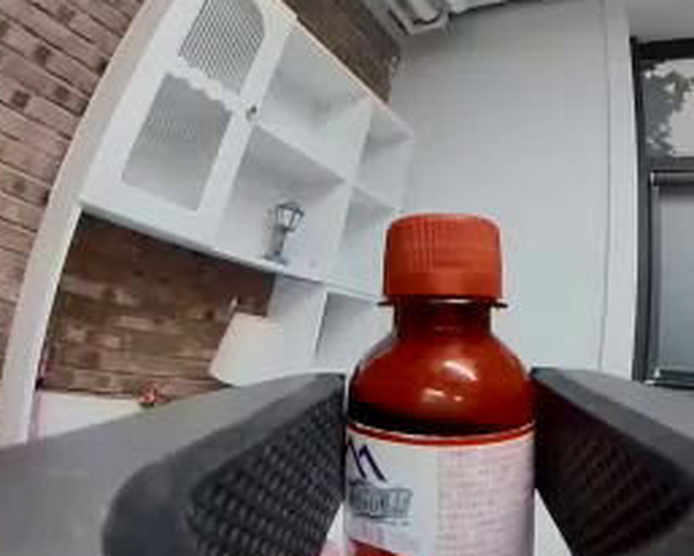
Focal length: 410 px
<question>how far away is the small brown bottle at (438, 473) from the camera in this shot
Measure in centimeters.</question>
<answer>10.1 cm</answer>
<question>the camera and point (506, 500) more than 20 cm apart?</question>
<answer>No</answer>
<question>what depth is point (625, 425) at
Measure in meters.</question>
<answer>0.075 m</answer>
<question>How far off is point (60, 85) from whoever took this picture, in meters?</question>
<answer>0.874 m</answer>
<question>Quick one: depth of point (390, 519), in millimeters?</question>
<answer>105 mm</answer>
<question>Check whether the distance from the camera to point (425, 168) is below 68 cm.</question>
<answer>No</answer>
